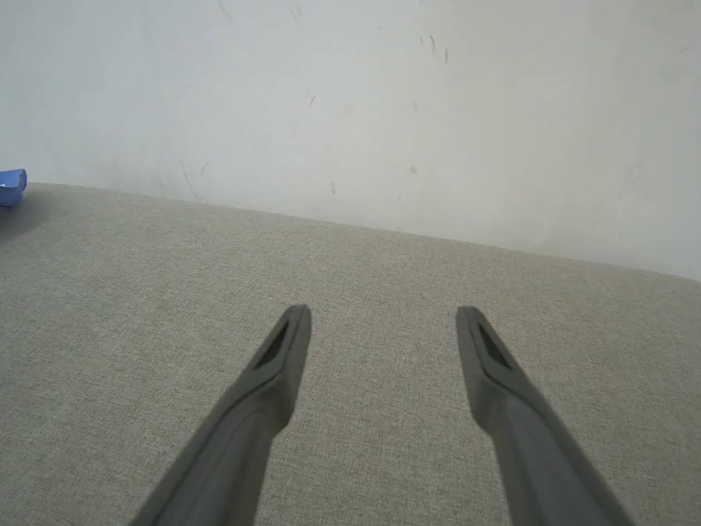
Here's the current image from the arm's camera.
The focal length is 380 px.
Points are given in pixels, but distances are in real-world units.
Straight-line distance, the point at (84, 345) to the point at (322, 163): 40.7 centimeters.
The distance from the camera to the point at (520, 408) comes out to 7.3 centimeters.
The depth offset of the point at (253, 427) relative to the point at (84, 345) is -22.5 centimeters.
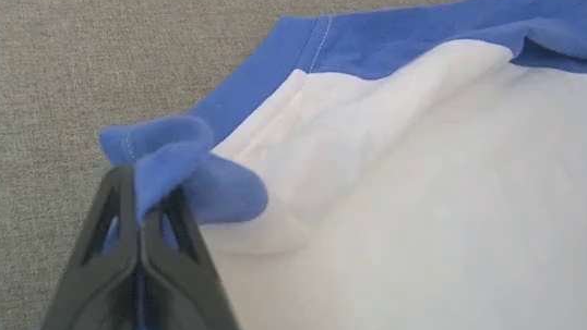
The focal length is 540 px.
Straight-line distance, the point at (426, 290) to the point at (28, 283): 14.9 centimeters.
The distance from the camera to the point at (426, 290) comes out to 22.7 centimeters.
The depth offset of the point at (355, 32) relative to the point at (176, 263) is 20.3 centimeters.
